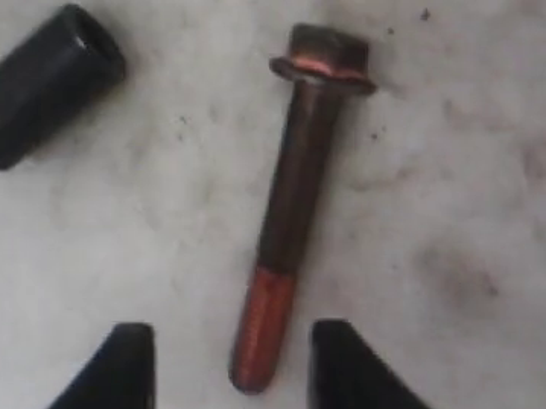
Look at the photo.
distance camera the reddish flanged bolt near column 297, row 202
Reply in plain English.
Its depth is about 14.4 cm.

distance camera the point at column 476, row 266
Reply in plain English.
Its depth is about 15.1 cm.

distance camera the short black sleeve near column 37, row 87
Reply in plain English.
Its depth is about 14.2 cm.

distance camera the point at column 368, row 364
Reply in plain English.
Its depth is about 10.2 cm.

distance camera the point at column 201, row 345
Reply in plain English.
Its depth is about 16.4 cm.

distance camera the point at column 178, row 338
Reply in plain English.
Its depth is about 16.4 cm.

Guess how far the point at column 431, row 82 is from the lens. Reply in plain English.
14.5 cm from the camera.

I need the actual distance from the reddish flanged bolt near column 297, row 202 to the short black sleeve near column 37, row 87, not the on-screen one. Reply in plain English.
About 5.5 cm apart.

